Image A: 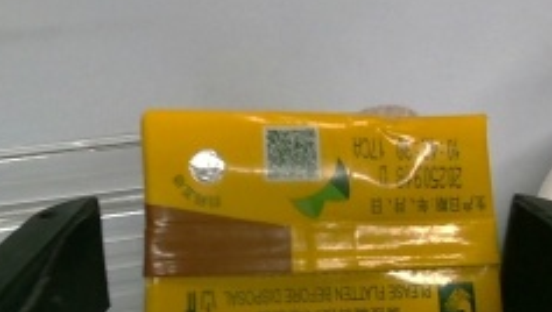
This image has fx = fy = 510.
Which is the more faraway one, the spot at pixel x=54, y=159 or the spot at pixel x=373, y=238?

spot at pixel x=54, y=159

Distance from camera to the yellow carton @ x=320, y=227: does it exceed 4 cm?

yes

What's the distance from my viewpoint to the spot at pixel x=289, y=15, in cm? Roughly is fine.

22

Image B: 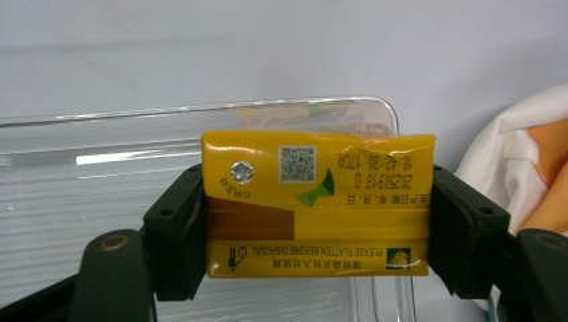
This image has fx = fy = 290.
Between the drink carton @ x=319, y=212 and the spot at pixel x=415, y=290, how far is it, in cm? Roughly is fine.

17

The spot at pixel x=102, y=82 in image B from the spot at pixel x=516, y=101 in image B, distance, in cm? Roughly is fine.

29

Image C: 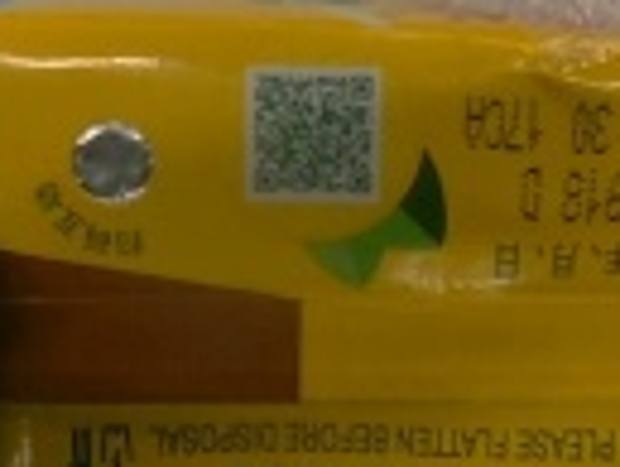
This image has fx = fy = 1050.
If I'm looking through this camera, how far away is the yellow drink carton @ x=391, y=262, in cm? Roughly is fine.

8

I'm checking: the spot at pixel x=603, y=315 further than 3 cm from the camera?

yes

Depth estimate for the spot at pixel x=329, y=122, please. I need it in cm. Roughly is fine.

8

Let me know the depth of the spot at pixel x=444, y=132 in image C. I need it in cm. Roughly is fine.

8

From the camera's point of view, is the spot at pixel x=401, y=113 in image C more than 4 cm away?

yes

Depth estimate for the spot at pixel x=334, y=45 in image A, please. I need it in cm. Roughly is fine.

22

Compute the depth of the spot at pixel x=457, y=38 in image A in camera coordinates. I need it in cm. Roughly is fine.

23

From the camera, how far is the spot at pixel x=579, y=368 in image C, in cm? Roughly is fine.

8

